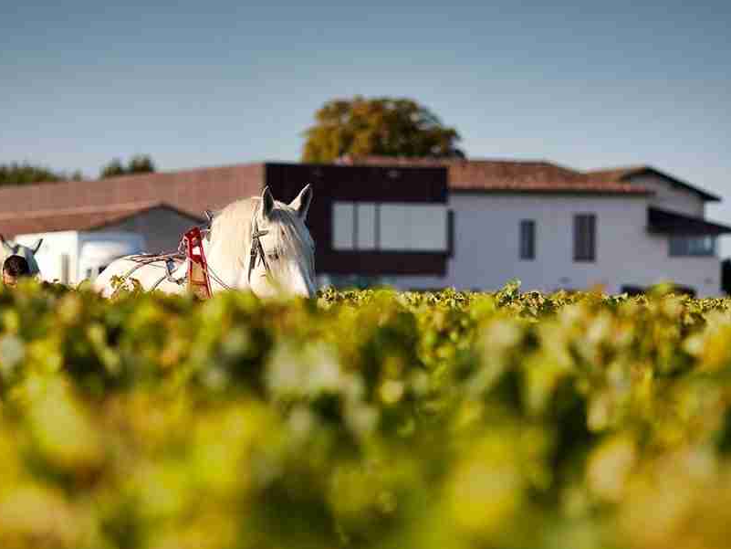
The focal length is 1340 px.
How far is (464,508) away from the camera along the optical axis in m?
2.36

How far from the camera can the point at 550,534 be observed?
2279 millimetres

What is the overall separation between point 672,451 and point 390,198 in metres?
60.4

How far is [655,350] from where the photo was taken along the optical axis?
5581 millimetres

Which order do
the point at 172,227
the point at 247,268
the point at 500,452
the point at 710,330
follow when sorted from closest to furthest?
the point at 500,452
the point at 710,330
the point at 247,268
the point at 172,227

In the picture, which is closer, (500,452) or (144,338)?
(500,452)

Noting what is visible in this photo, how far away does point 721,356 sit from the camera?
4.83 metres

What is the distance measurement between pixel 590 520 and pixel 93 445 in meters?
1.04

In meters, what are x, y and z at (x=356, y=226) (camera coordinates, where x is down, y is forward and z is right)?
(-2.29, 63.51, -0.44)

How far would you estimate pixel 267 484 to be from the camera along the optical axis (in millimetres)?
2610

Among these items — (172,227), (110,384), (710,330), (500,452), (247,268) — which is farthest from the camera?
(172,227)

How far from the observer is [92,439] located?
2745mm

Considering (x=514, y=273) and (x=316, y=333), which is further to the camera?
(x=514, y=273)

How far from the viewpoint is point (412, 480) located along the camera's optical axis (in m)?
2.60

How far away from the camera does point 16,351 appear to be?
5.06 m

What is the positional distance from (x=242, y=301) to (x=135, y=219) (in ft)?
183

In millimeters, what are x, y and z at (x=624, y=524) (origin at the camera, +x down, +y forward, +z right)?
(451, 2448, 467)

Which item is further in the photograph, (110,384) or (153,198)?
(153,198)

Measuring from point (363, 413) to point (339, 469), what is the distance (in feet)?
1.83

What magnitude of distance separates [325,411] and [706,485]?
1.72 meters

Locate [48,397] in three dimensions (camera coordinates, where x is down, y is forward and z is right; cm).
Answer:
(27, 294, -70)

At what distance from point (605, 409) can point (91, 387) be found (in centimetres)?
178

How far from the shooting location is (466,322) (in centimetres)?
589
